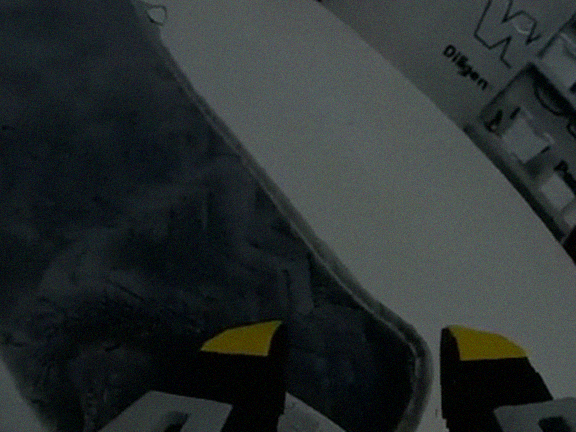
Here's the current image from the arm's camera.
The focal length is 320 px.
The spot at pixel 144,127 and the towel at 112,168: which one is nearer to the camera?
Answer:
towel at 112,168
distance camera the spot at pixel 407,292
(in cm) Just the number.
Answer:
20.6
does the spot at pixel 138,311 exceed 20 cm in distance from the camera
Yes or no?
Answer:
No.
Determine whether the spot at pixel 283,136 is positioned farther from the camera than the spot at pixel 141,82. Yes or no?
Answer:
Yes.
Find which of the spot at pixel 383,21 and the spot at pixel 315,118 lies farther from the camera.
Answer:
spot at pixel 383,21
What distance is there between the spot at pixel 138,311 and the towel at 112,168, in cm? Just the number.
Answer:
7.0
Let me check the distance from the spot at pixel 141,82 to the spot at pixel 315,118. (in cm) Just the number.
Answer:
17.5
